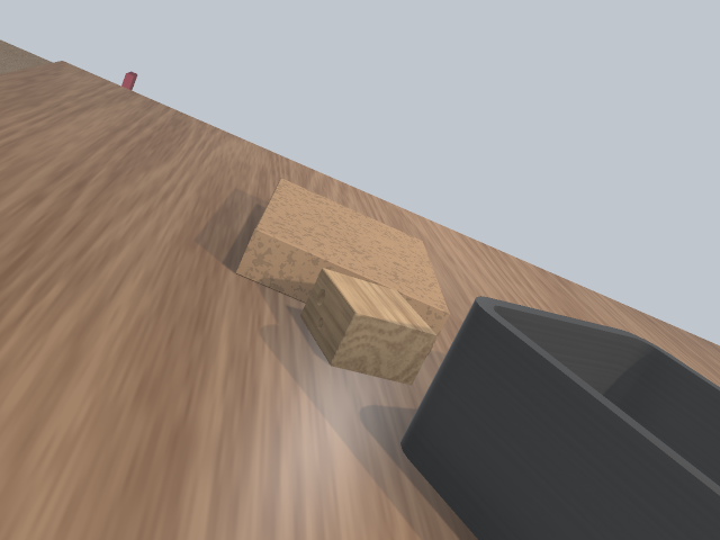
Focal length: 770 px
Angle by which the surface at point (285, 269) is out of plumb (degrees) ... 0
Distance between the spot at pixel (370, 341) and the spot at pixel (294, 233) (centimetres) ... 12.2
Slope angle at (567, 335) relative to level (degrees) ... 90
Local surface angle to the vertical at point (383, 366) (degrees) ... 0
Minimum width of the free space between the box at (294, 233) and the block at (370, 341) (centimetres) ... 0.6
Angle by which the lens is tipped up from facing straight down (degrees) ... 75
